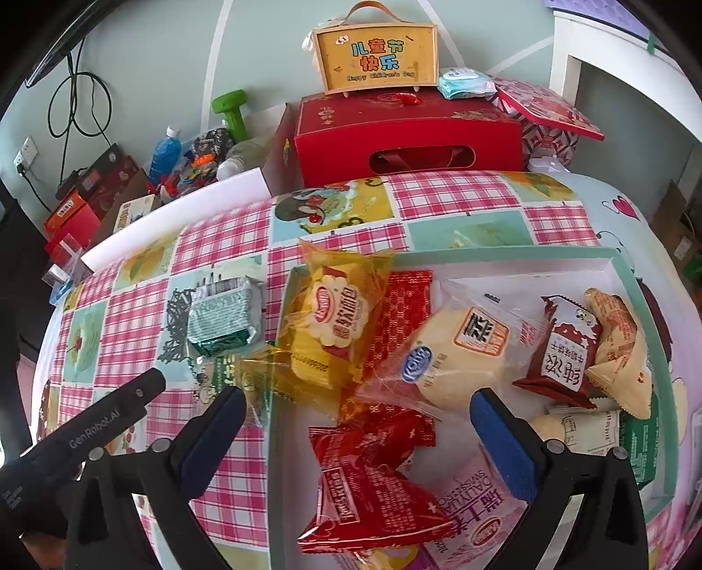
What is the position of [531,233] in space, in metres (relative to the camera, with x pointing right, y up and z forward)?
(0.163, 0.071, 0.206)

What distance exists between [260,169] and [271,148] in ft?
0.205

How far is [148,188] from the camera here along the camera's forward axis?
15.73 inches

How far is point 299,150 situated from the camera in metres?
0.301

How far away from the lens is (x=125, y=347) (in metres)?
0.216

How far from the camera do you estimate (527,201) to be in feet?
0.713

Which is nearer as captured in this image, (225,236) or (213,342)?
(213,342)

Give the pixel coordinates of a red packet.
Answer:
(373, 496)

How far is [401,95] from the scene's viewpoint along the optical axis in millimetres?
303

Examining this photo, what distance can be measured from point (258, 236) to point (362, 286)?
14.8 centimetres

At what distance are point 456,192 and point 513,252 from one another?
93mm

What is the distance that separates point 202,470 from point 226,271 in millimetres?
208

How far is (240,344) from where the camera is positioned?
18.9 centimetres

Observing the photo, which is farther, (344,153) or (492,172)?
(344,153)

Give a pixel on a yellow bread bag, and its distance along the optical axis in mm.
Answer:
(338, 320), 136 mm

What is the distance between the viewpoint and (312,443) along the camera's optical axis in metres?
0.148

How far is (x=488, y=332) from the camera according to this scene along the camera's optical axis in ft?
0.408

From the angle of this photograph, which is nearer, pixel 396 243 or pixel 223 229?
pixel 396 243

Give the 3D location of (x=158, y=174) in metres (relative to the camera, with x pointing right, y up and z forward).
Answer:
(-0.432, 0.295, 0.418)

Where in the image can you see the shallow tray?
(632, 281)
